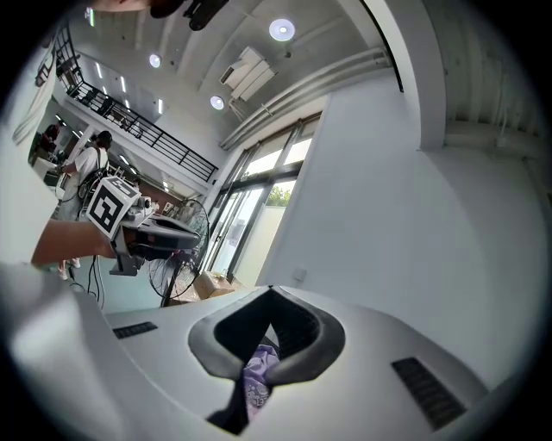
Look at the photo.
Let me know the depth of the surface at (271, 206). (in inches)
80.0 inches

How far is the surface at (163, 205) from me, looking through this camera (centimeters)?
458.7 centimeters

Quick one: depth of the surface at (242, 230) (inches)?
88.3 inches

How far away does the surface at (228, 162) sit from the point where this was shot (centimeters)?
405.7 centimeters

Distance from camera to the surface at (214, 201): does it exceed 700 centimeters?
Nope

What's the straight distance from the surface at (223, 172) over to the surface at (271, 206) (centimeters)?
291.4 centimeters

